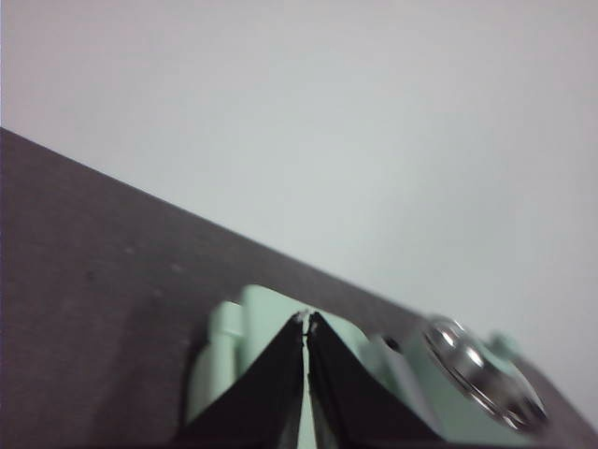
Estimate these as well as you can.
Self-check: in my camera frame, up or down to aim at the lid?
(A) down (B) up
(A)

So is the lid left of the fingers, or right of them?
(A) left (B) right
(B)

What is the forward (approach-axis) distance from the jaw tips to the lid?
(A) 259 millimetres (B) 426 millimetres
(A)

